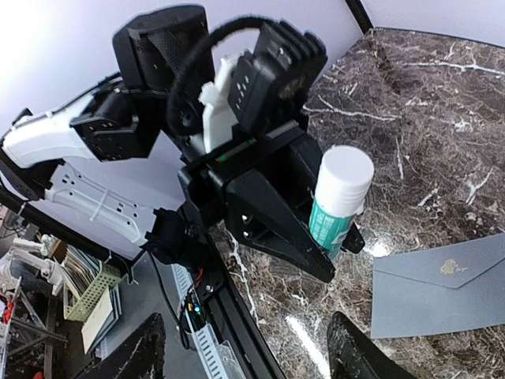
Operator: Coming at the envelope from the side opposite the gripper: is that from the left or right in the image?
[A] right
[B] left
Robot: A
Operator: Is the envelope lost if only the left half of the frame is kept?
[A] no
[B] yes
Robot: B
